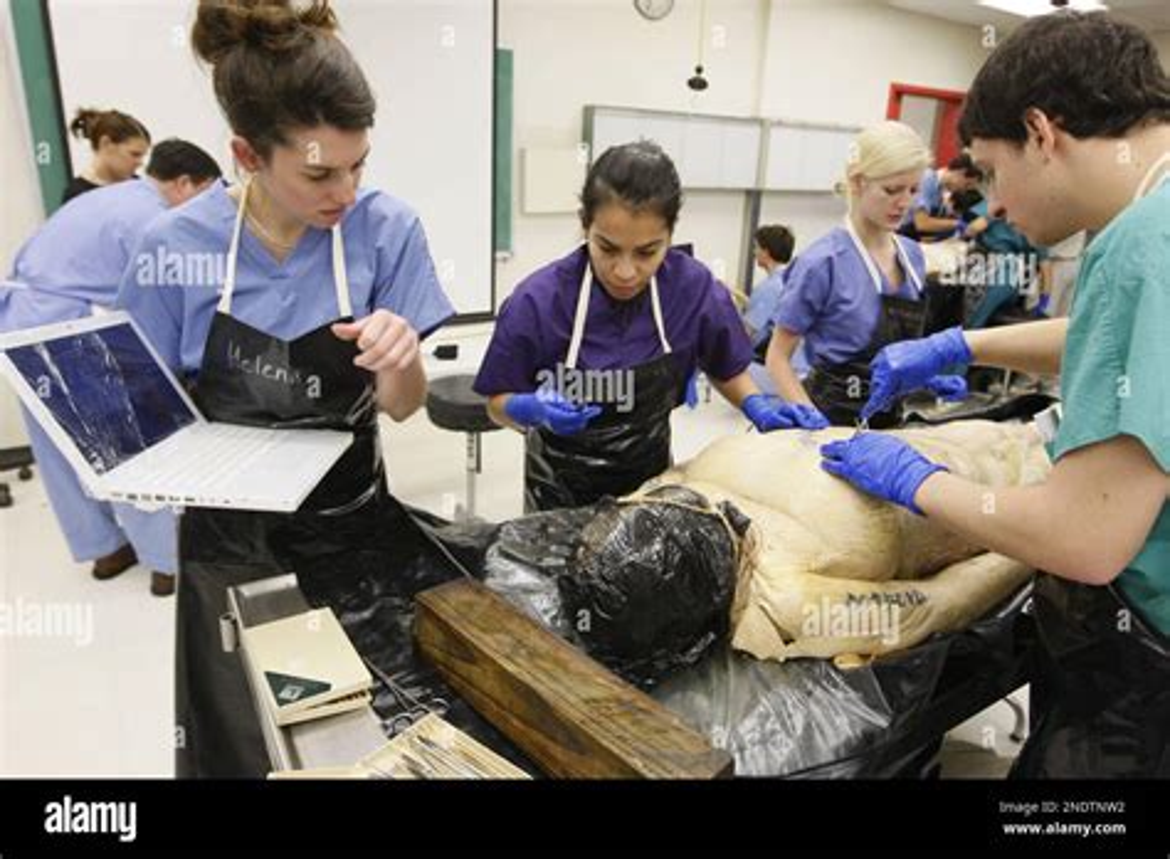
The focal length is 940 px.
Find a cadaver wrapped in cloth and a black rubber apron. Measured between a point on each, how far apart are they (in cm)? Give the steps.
Cadaver wrapped in cloth: at (791, 551), depth ≈ 127.4 cm
Black rubber apron: at (250, 534), depth ≈ 131.8 cm
Difference across the image ≈ 75.1 cm
Depth difference = 131.8 - 127.4 = 4.4 cm
Total distance = sqrt(difference across the image^2 + depth difference^2) = sqrt(75.1^2 + 4.4^2) = 75.2 cm
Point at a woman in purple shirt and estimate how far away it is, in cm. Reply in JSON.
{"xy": [613, 339], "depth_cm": 163.9}
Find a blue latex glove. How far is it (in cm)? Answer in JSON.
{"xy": [879, 467], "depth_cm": 123.2}
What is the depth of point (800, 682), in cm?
115.4
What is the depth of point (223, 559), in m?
1.272
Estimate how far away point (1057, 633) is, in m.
1.096
